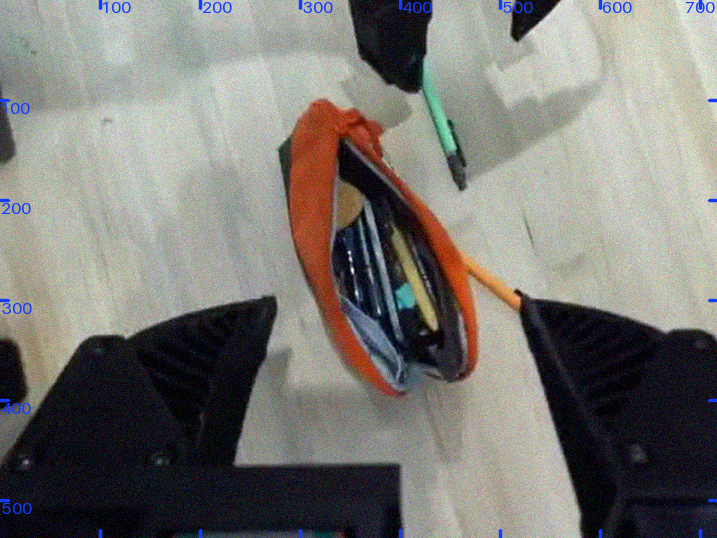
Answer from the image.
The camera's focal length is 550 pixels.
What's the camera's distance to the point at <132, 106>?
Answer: 43.9 cm.
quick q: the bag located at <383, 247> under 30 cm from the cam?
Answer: No.
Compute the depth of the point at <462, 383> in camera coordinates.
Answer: 45.0 cm.
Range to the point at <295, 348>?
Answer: 43.5 cm.
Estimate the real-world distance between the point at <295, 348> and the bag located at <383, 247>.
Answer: 10.6 cm.
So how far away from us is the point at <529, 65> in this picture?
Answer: 49.2 cm.
